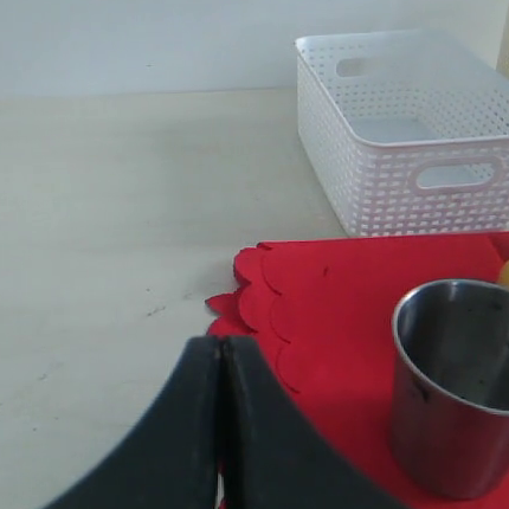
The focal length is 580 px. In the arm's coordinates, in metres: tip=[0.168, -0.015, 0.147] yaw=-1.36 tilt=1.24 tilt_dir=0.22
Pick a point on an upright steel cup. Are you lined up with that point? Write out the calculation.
Upright steel cup: pixel (482, 387)
Where the gripper would land, going straight down: below the image
Error right in the image ≈ 0.129 m
Error up in the image ≈ 0.104 m
Image right, in the arm's axes = (cos(yaw), sin(yaw)) = (cos(-1.36), sin(-1.36)) = (0.209, -0.978)
Image up, in the arm's axes = (-sin(yaw), cos(yaw)) = (0.978, 0.209)
Move = error right × image right + error up × image up = 0.129 × (0.209, -0.978) + 0.104 × (0.978, 0.209) = (0.129, -0.104) m
New position = tip + move = (0.168, -0.015) + (0.129, -0.104) = (0.297, -0.119) m
Length of the move = √(0.129² + (-0.104)²) = 0.166 m
Lined up (within 0.02 m)? 0.166 ≥ 0.02, so no
